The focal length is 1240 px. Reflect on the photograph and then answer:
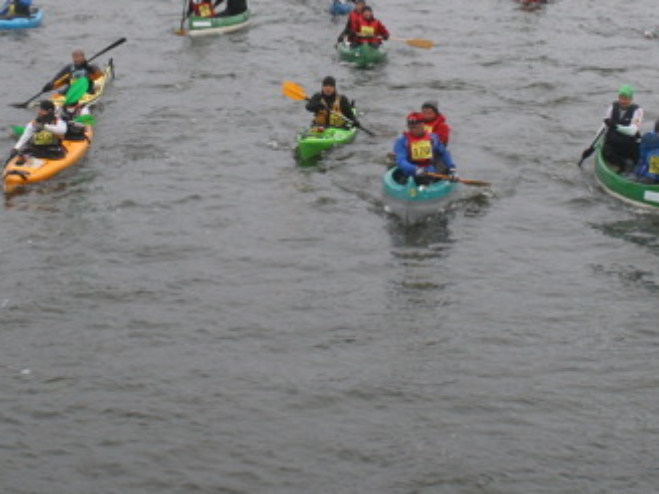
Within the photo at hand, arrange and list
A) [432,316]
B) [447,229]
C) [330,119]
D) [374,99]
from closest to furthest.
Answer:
[432,316] < [447,229] < [330,119] < [374,99]

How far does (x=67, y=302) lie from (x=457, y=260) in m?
5.55

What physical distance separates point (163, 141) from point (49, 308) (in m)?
8.32

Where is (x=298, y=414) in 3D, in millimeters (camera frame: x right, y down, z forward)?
(-336, 1876, 14134)

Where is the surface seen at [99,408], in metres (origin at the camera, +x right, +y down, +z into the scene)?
(-2.56, 1.80, 14.39)

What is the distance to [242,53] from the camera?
107 ft

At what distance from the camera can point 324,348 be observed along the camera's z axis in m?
15.8

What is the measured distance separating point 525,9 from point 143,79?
14.1 meters

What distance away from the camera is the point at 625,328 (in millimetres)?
15963

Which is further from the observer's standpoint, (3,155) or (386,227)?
(3,155)

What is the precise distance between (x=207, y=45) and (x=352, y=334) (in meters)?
19.2

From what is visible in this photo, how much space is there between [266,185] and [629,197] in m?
6.41

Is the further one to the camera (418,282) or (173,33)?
(173,33)

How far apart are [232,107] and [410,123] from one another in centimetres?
863

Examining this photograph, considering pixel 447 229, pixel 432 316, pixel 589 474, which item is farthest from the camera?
pixel 447 229

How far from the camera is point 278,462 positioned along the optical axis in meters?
13.2

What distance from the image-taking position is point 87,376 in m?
15.2

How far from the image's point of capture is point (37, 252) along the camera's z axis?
1890 centimetres

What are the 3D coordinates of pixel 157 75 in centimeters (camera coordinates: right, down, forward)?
(-411, -415, 3022)

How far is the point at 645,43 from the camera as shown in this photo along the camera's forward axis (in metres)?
33.3

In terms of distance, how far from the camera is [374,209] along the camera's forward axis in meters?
20.4

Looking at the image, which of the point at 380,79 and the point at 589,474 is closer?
the point at 589,474

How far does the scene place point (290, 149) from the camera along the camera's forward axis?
24311 mm
